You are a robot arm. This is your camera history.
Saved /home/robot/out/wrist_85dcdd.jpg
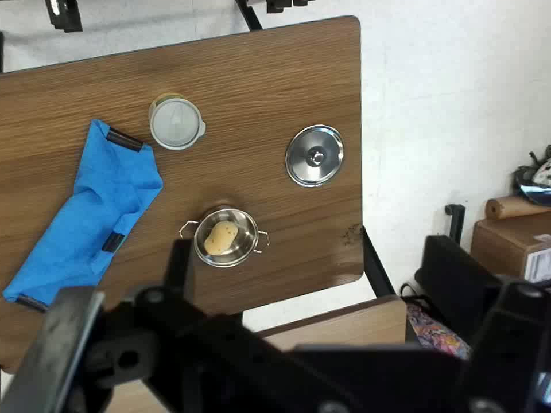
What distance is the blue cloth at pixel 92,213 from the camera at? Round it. The blue cloth at pixel 92,213 lies at roughly 56cm from the camera.
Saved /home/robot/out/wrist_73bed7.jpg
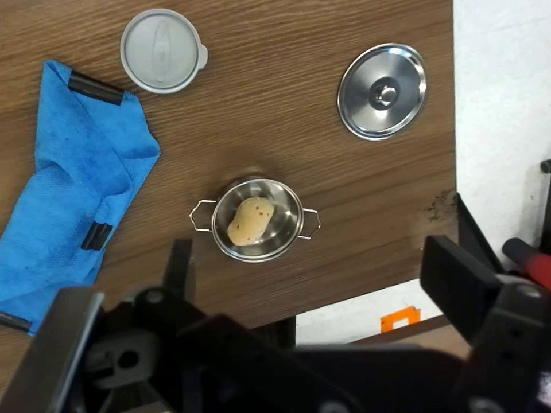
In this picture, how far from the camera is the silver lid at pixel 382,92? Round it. The silver lid at pixel 382,92 is at a depth of 45cm.
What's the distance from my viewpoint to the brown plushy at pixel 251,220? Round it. The distance from the camera to the brown plushy at pixel 251,220 is 46cm.
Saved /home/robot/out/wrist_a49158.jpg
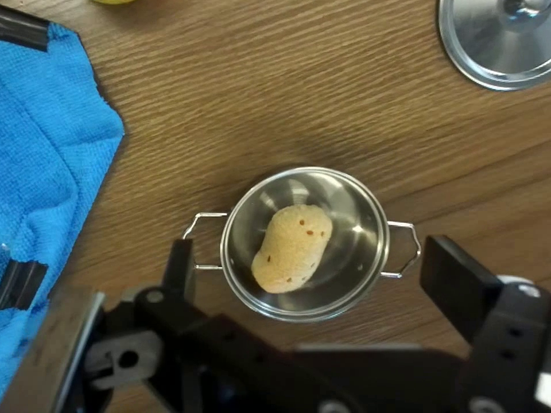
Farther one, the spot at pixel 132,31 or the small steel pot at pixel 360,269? Of the spot at pixel 132,31 and the small steel pot at pixel 360,269, the camera is farther from the small steel pot at pixel 360,269.
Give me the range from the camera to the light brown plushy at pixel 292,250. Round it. In this image, the depth of the light brown plushy at pixel 292,250 is roughly 26cm.
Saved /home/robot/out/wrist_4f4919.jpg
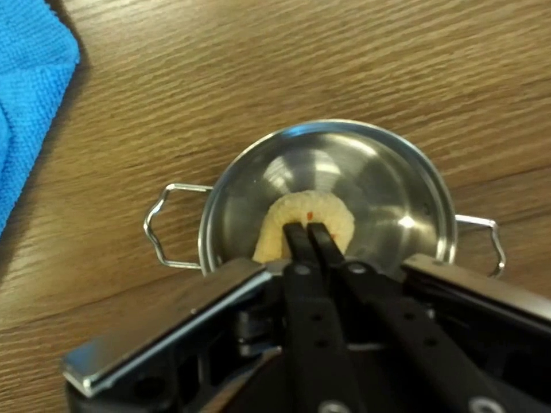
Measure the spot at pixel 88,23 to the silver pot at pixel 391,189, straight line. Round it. The estimated distance from the silver pot at pixel 391,189 to the spot at pixel 88,23 is 15cm.
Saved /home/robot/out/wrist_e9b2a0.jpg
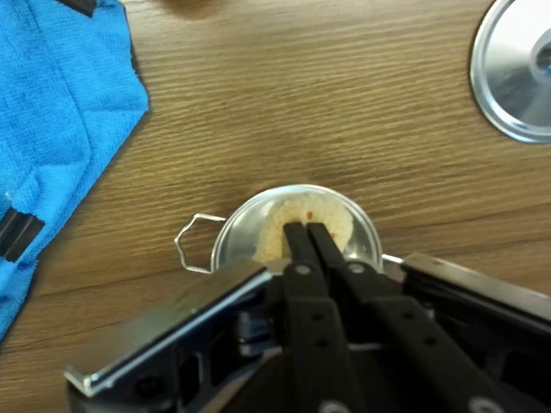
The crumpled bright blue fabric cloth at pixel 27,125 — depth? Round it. The distance between the lens and the crumpled bright blue fabric cloth at pixel 27,125 is 23cm.
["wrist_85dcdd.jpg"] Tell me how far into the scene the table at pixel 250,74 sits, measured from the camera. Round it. The estimated depth of the table at pixel 250,74 from the camera is 59cm.
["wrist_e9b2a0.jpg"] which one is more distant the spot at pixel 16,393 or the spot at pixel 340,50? Between the spot at pixel 340,50 and the spot at pixel 16,393, the one that lies farther from the camera is the spot at pixel 16,393.
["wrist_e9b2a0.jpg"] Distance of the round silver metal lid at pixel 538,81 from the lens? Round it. Along the camera's viewing axis, the round silver metal lid at pixel 538,81 is 27cm out.
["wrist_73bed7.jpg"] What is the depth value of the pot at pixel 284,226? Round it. The camera depth at the pot at pixel 284,226 is 49cm.
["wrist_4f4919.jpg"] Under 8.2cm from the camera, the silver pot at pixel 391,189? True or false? False.
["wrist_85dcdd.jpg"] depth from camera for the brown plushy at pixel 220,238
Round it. From where the picture was taken, the brown plushy at pixel 220,238 is about 65cm away.
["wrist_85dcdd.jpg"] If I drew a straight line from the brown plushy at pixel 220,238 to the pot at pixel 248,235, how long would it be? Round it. Taking depth into account, the brown plushy at pixel 220,238 and the pot at pixel 248,235 are 5cm apart.
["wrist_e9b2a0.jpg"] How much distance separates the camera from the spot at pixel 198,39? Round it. The spot at pixel 198,39 lies at roughly 25cm from the camera.
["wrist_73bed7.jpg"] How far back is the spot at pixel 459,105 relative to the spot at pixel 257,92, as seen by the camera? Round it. The difference in camera distance, the spot at pixel 459,105 minus the spot at pixel 257,92, is 74cm.
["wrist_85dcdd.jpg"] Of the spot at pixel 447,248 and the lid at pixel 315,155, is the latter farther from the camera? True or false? True.
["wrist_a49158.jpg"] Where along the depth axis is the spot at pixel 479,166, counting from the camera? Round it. The spot at pixel 479,166 lies at roughly 29cm from the camera.
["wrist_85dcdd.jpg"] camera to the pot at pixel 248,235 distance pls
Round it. The z-distance from the camera to the pot at pixel 248,235 is 67cm.
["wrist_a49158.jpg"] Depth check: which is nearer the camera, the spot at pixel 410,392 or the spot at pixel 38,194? Comparing the spot at pixel 410,392 and the spot at pixel 38,194, the smaller distance from the camera belongs to the spot at pixel 410,392.
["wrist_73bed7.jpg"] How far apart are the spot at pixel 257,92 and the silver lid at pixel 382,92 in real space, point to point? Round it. Straight-line distance, the spot at pixel 257,92 to the silver lid at pixel 382,92: 13cm.
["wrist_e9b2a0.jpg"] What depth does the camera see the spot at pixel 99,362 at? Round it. The distance from the camera to the spot at pixel 99,362 is 8cm.
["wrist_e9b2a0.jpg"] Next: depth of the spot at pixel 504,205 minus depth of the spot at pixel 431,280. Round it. Compared with the spot at pixel 431,280, the spot at pixel 504,205 is farther from the lens by 17cm.
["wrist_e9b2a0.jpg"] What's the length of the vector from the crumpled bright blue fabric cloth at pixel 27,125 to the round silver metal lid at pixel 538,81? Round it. The distance from the crumpled bright blue fabric cloth at pixel 27,125 to the round silver metal lid at pixel 538,81 is 30cm.
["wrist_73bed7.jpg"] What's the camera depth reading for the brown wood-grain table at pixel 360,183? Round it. The estimated depth of the brown wood-grain table at pixel 360,183 from the camera is 50cm.
